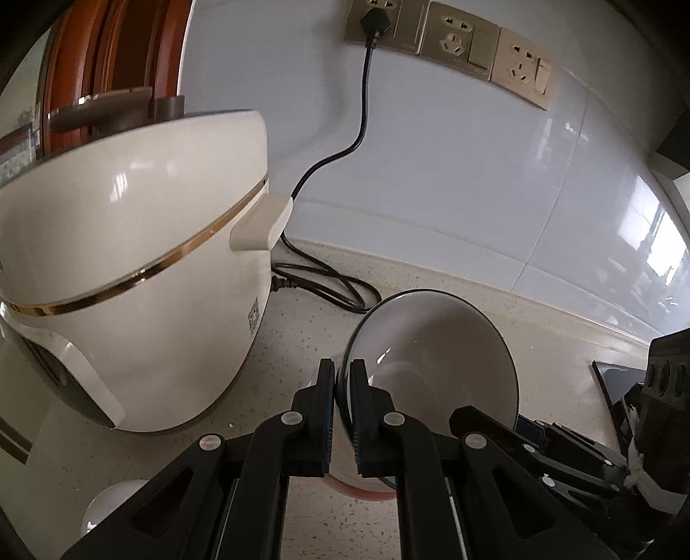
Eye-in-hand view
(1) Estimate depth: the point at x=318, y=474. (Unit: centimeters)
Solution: Approximately 6.5 cm.
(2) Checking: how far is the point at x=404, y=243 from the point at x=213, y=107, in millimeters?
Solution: Approximately 349 mm.
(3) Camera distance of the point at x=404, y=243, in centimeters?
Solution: Approximately 36.5 cm.
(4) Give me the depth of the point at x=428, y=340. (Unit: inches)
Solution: Approximately 6.7 in.
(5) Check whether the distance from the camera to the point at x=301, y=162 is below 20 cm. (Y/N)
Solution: N.
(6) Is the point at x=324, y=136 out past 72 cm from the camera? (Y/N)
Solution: N.
